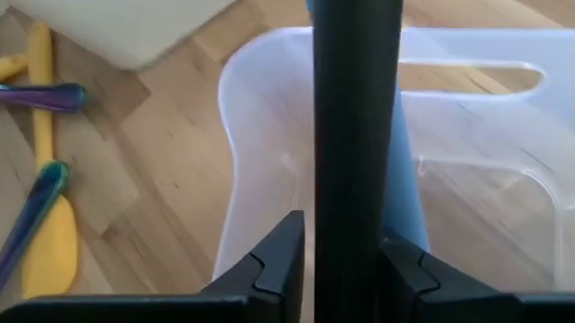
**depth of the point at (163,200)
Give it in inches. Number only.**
7.6

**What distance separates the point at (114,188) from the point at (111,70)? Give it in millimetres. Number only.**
87

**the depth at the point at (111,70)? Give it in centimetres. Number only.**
23.6

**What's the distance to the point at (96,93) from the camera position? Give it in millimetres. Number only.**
233

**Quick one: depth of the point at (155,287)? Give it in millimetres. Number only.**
178

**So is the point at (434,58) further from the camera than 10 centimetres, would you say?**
Yes.

